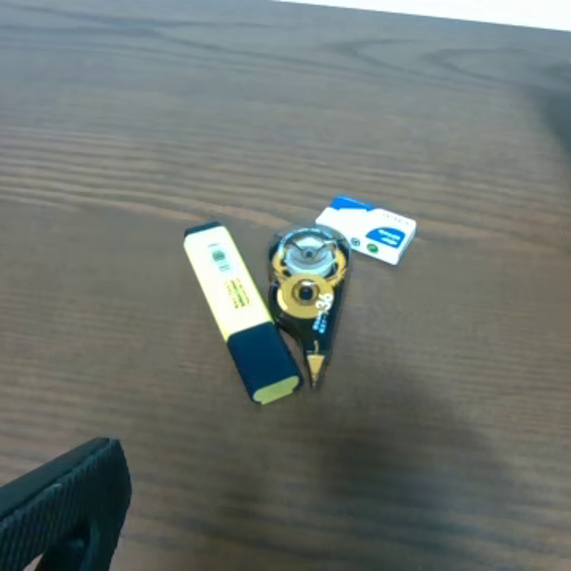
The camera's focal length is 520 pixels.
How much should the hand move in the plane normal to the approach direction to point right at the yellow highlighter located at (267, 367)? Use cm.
4.2 cm left / 6.4 cm down

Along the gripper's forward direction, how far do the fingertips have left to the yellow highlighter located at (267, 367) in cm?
12.4 cm

